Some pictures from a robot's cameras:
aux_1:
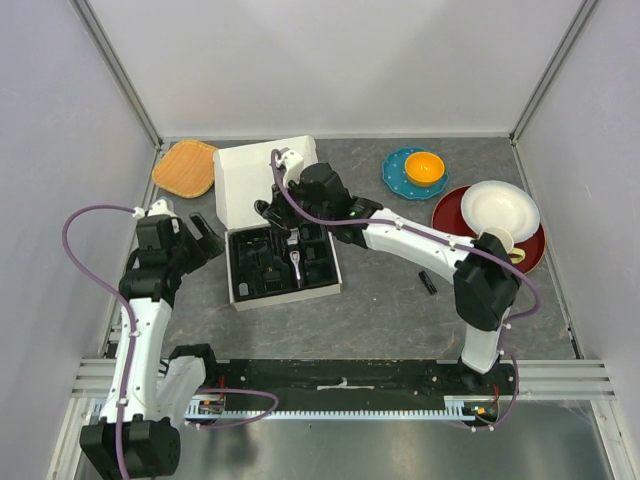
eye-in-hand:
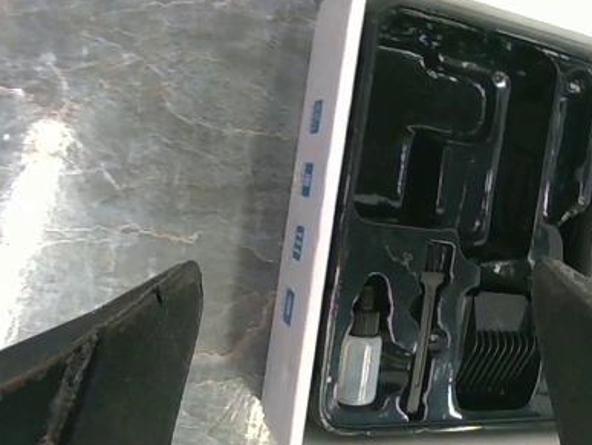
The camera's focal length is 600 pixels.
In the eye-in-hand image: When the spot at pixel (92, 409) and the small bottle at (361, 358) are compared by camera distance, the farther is the small bottle at (361, 358).
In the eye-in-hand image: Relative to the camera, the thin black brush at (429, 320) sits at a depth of 0.278m.
